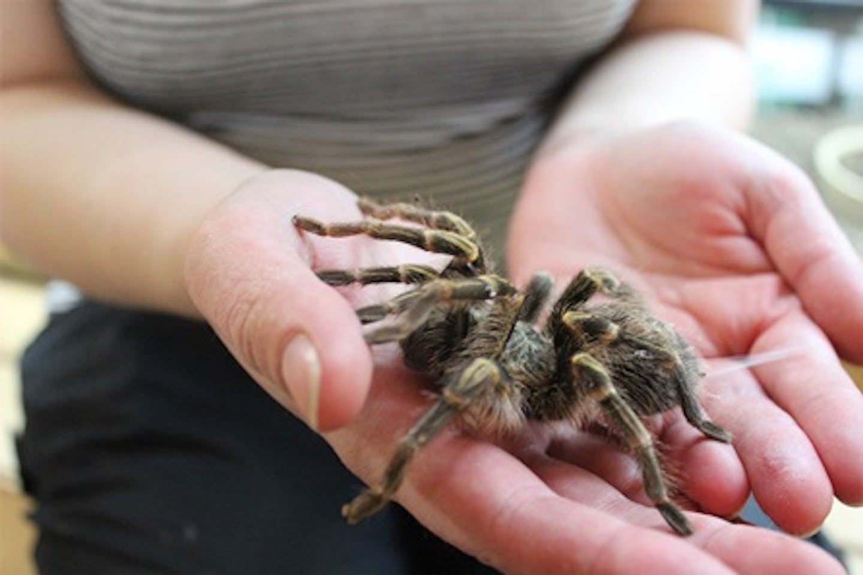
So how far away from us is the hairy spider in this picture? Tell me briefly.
It's roughly 42.2 cm from the lens.
